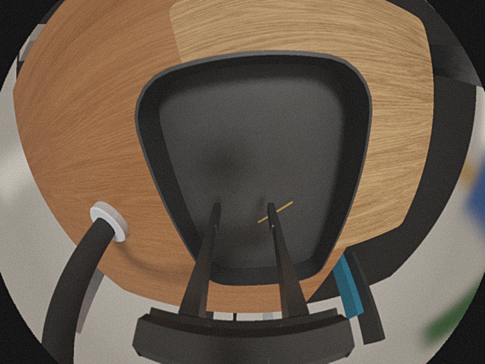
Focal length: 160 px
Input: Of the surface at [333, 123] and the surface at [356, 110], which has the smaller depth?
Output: the surface at [356, 110]
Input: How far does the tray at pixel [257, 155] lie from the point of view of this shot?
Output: roughly 15.9 cm
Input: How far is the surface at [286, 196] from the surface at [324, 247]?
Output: roughly 11.5 cm
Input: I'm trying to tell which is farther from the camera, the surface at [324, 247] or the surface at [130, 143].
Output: the surface at [324, 247]
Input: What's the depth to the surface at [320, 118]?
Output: roughly 13.5 cm
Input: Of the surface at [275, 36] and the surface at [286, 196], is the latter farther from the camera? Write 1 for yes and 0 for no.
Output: 1
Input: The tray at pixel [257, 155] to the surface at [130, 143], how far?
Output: roughly 14.9 cm
